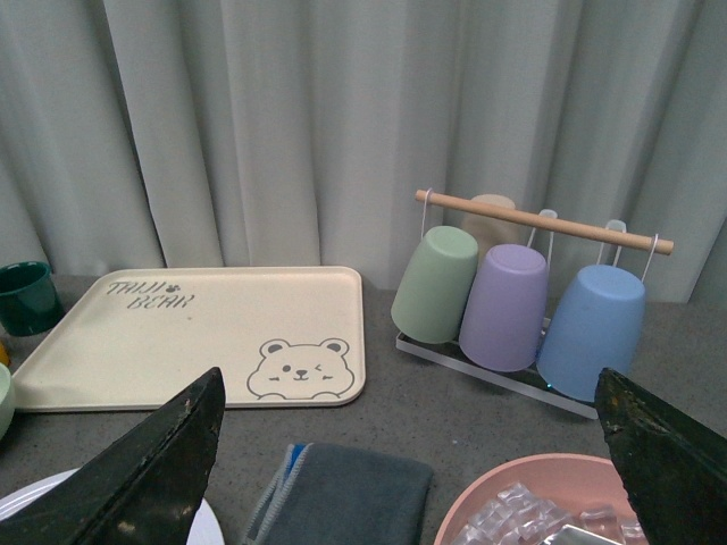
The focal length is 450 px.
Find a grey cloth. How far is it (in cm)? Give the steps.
Location: (347, 489)
Edge pixels: (262, 493), (427, 493)
Apparent size = 427 - 262 = 165 px
Actual size: about 13.3 cm
Depth = focal length * actual size / apparent size = 450 * 13.3 / 165 = 36.3 cm
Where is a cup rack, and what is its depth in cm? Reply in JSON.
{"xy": [543, 218], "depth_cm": 48.6}
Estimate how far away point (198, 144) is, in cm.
57.5
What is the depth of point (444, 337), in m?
0.464
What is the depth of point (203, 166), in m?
0.594
